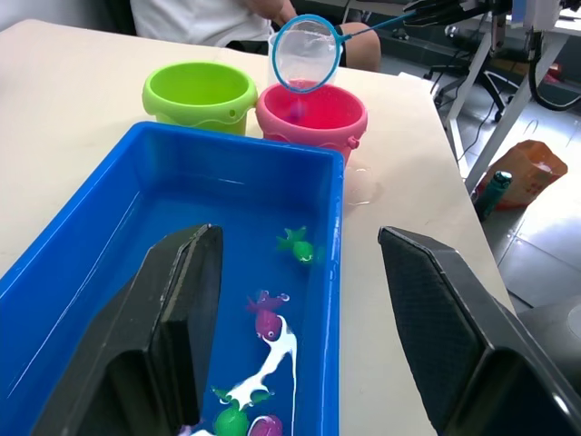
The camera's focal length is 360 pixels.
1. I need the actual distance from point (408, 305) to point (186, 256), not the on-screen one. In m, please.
0.050 meters
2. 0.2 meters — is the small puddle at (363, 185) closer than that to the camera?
no
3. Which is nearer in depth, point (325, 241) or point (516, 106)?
point (325, 241)
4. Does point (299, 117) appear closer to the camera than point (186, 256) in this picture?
no
